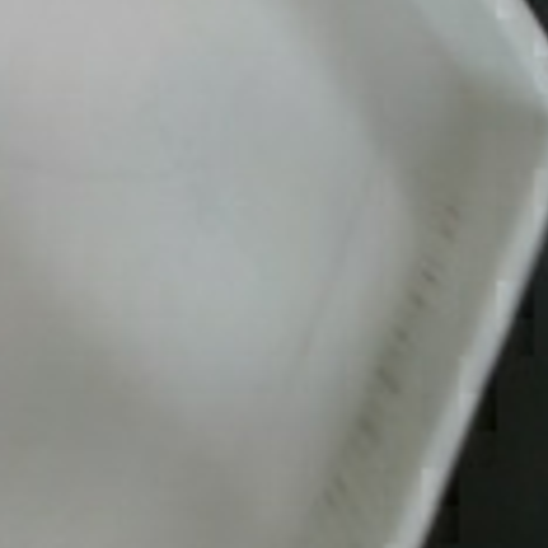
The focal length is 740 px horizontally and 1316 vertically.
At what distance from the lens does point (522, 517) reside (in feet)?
0.875

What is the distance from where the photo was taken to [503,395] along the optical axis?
258 millimetres

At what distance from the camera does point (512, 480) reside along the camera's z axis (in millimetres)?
264

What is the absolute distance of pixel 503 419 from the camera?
0.259 meters
